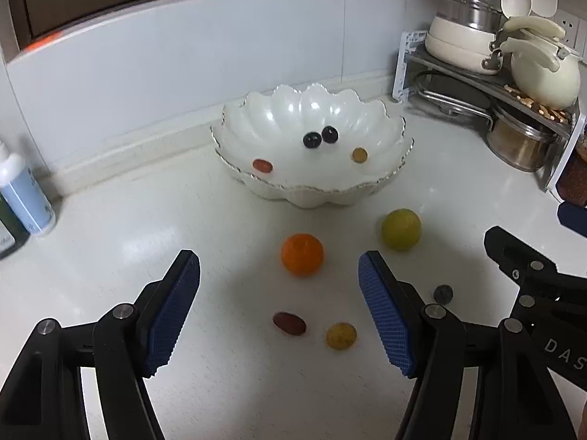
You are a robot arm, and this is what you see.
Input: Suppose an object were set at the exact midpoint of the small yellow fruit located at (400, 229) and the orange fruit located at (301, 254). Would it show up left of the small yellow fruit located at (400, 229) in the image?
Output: Yes
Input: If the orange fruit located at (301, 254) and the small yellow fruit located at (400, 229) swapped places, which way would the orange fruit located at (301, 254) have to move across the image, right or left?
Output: Right
